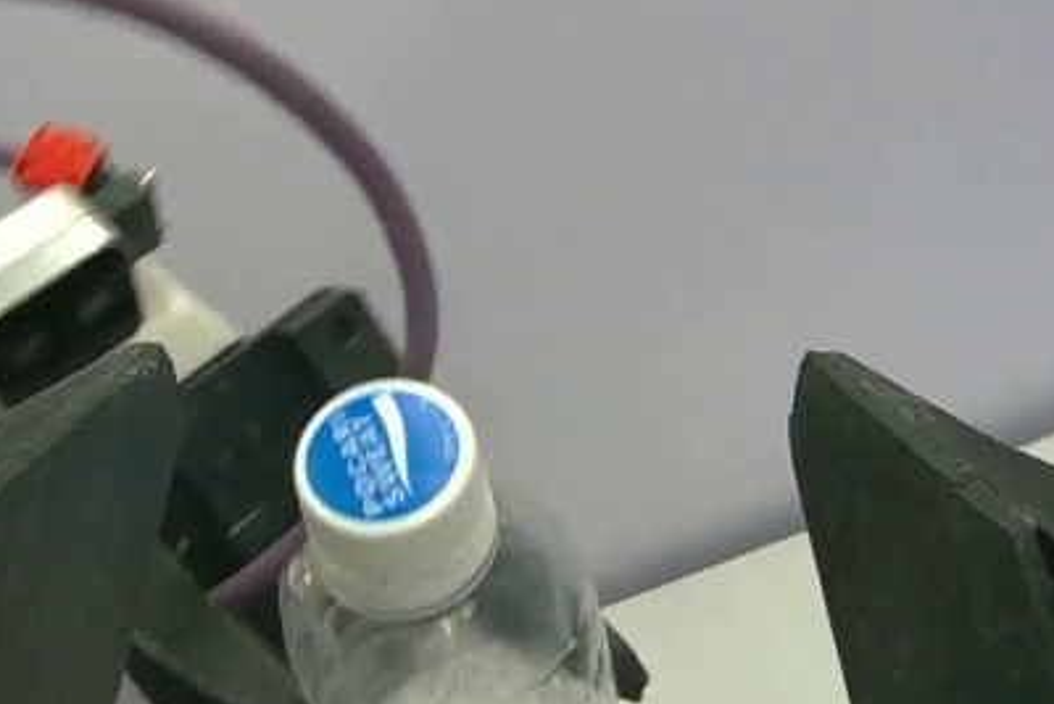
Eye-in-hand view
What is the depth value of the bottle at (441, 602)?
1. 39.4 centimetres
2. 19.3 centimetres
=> 2.
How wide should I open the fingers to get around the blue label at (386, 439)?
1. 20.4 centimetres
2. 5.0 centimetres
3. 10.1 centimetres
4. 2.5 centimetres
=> 4.
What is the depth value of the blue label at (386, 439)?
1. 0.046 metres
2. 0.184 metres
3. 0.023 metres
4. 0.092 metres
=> 2.
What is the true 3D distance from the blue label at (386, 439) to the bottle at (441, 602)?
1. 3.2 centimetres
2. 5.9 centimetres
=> 1.
